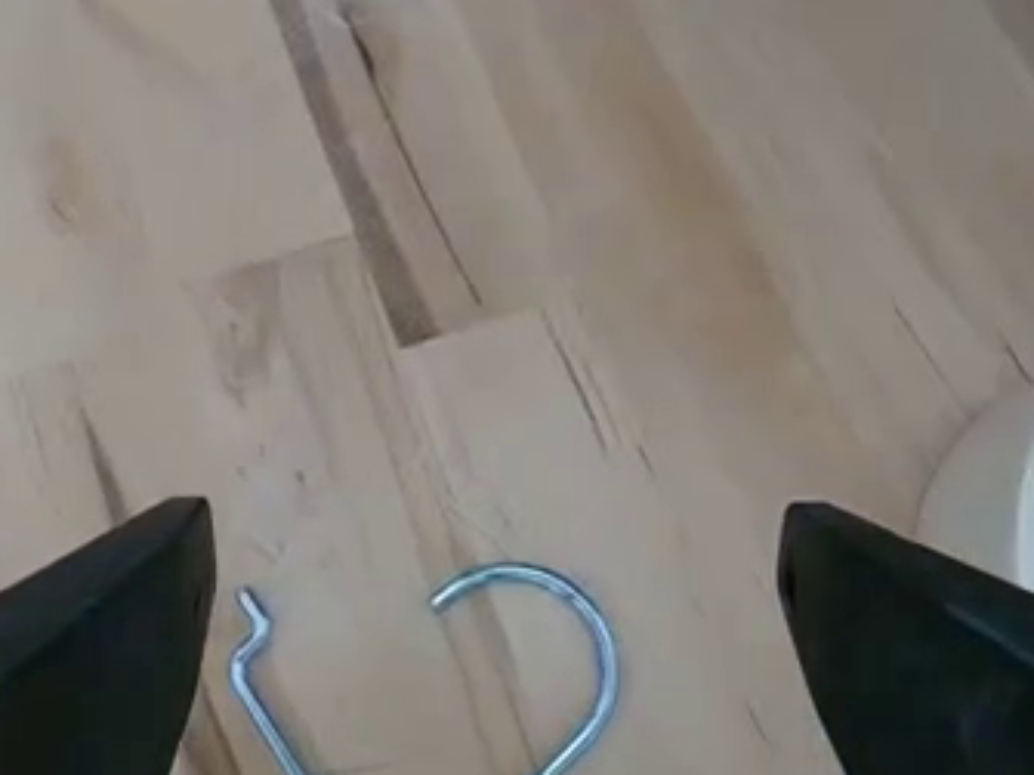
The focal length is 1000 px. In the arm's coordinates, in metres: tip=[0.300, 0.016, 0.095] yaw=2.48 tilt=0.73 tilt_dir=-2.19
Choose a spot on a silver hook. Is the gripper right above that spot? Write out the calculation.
Silver hook: at (507, 572)
Going straight down, the gripper lands at: (475, 633)
Offset right in the image ~ 0.007 m
Offset up in the image ~ 0.013 m
Image right, in the arm's axes = (cos(yaw), sin(yaw)) = (cos(2.48), sin(2.48)) = (-0.789, 0.614)
Image up, in the arm's axes = (-sin(yaw), cos(yaw)) = (-0.614, -0.789)
Move = offset right * image right + offset up * image up = 0.007 * (-0.789, 0.614) + 0.013 * (-0.614, -0.789) = (-0.014, -0.006) m
Goal = tip + move = (0.300, 0.016) + (-0.014, -0.006) = (0.286, 0.010) m
Distance to move = sqrt((-0.014)**2 + (-0.006)**2) = 0.015 m
Lined up (within 0.02 m)? 0.015 < 0.02, so yes
